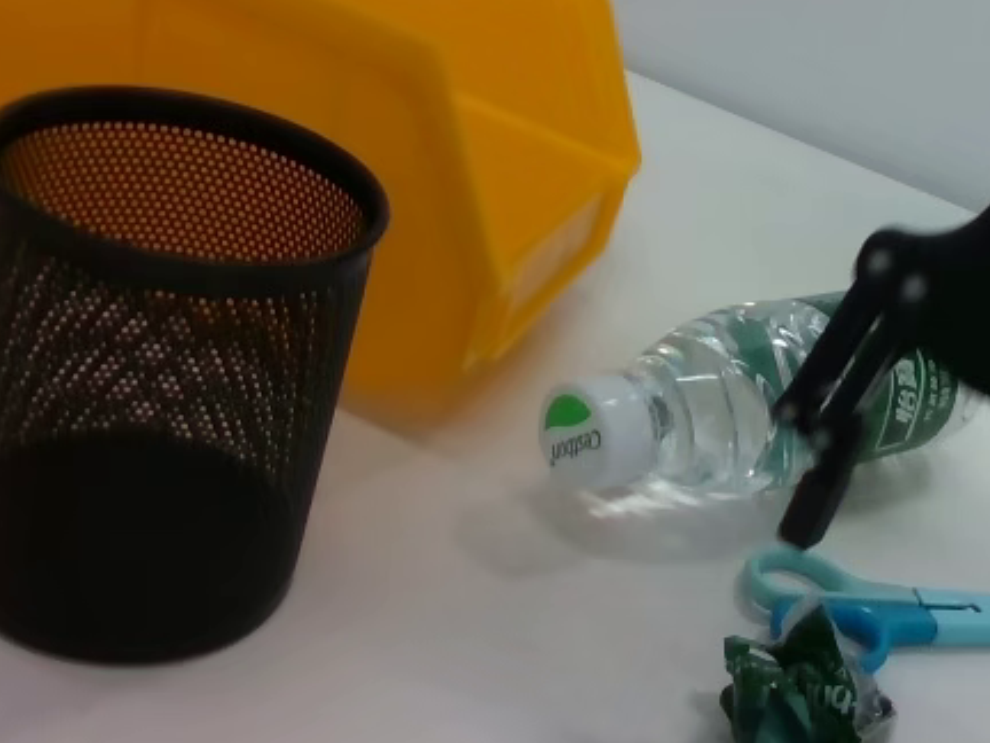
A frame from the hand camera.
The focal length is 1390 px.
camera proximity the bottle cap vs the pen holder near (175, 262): pen holder
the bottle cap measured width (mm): 32
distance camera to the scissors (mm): 397
